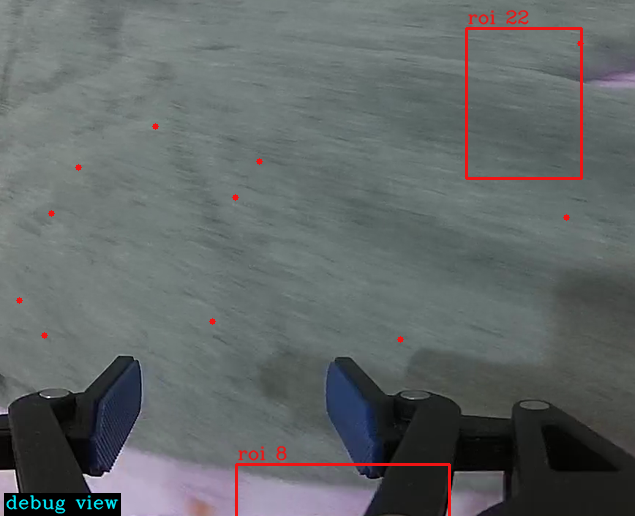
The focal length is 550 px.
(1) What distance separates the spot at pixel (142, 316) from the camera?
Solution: 21.8 centimetres
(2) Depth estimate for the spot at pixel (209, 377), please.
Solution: 21.0 centimetres
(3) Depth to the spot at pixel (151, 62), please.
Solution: 25.3 centimetres
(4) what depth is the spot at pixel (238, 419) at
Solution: 20.5 centimetres
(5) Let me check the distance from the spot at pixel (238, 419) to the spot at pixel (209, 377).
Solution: 2.0 centimetres
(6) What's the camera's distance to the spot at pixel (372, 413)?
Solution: 10.4 centimetres
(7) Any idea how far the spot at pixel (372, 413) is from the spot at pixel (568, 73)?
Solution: 17.3 centimetres
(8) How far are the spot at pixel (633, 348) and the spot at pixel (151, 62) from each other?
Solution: 25.4 centimetres
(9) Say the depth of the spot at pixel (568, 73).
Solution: 20.2 centimetres
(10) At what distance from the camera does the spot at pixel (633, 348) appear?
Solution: 18.0 centimetres
